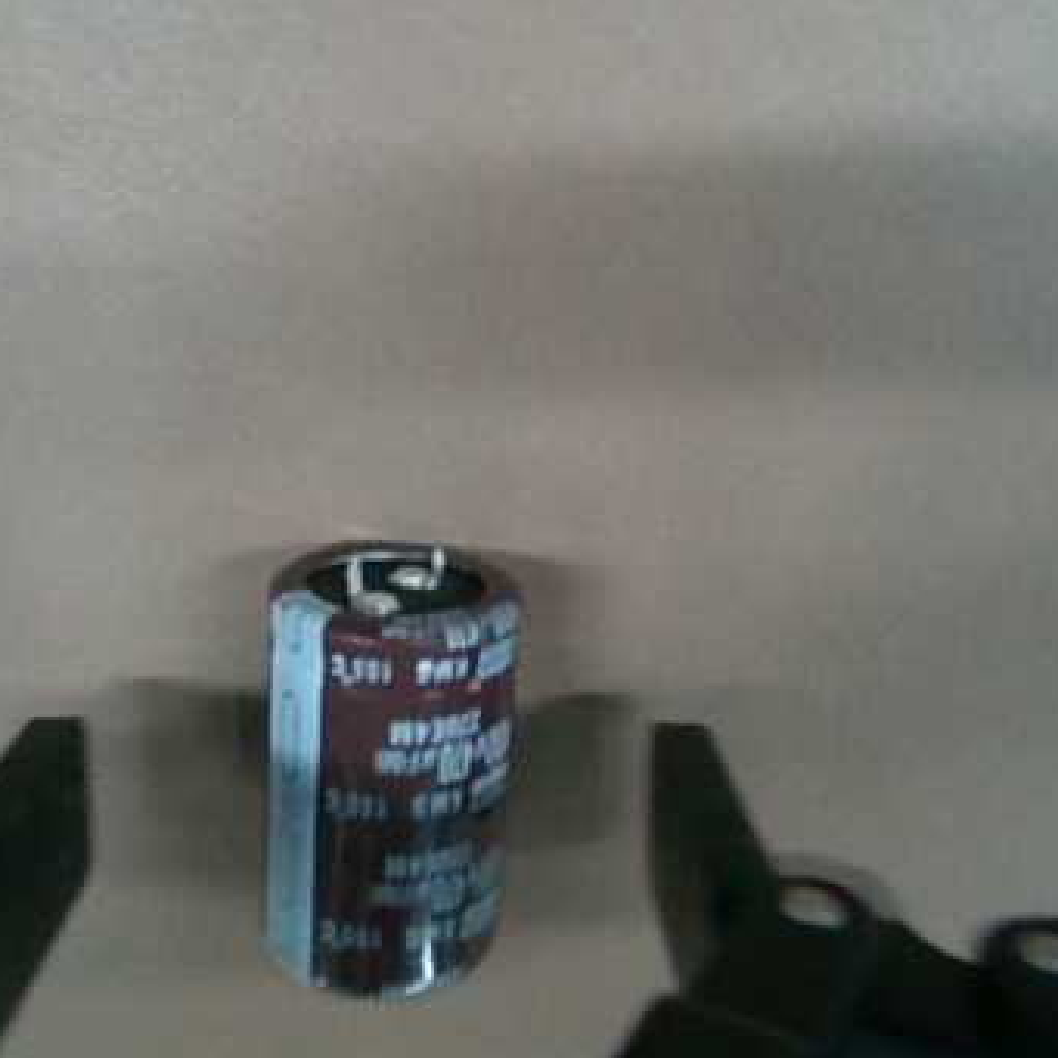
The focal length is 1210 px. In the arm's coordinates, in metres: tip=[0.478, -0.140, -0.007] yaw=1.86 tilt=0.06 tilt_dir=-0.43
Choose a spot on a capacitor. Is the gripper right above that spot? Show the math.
Capacitor: pixel (395, 777)
Going straight down, the gripper lands at: (365, 809)
Error right in the image ≈ 0.007 m
Error up in the image ≈ 0.019 m
Image right, in the arm's axes = (cos(yaw), sin(yaw)) = (cos(1.86), sin(1.86)) = (-0.285, 0.958)
Image up, in the arm's axes = (-sin(yaw), cos(yaw)) = (-0.958, -0.285)
Move = error right * image right + error up * image up = 0.007 * (-0.285, 0.958) + 0.019 * (-0.958, -0.285) = (-0.020, 0.001) m
Target = tip + move = (0.478, -0.140) + (-0.020, 0.001) = (0.458, -0.139) m
Length of the move = sqrt((-0.020)^2 + 0.001^2) = 0.02002 m
Lined up (within 0.02 m)? 0.02002 >= 0.02, so no
